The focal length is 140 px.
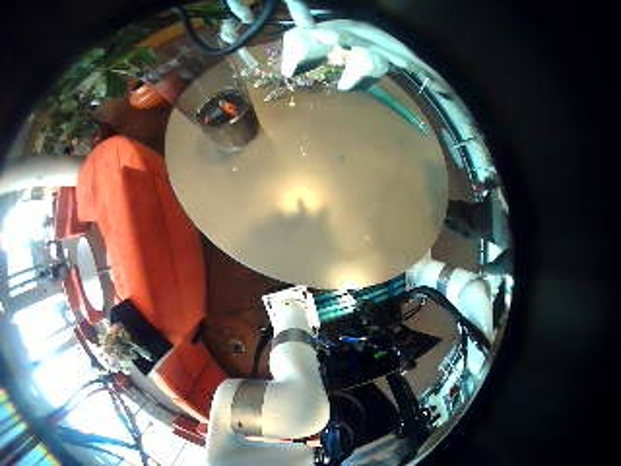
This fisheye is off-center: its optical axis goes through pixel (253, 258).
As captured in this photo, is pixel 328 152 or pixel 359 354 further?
pixel 359 354

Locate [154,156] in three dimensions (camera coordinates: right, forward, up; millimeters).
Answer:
(-725, 787, 750)

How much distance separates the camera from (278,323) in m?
0.335

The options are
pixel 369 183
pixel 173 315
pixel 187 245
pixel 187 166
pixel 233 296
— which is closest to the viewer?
pixel 369 183

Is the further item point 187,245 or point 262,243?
point 187,245

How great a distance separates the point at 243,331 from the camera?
1193mm

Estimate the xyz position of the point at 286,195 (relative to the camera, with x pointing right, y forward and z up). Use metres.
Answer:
(0.069, 0.287, 0.133)

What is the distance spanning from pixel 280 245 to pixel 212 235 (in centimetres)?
16.1

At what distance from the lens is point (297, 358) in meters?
0.208

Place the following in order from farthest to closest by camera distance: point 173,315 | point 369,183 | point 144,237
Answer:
point 173,315
point 144,237
point 369,183

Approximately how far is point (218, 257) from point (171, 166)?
838 millimetres

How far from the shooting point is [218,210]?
32.4 cm

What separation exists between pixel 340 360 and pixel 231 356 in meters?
1.230

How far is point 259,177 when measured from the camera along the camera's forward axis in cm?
29.1

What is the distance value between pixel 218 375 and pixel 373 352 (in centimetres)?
152.0

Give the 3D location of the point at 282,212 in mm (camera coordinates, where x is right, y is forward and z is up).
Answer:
(61, 296, 97)

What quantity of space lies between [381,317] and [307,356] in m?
0.333

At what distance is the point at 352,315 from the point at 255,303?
2.705ft

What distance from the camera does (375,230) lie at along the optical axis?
257 millimetres

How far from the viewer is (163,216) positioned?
0.762 metres

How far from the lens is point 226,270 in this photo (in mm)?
1130

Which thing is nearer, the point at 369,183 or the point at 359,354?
the point at 369,183

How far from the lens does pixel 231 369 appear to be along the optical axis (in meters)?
1.327
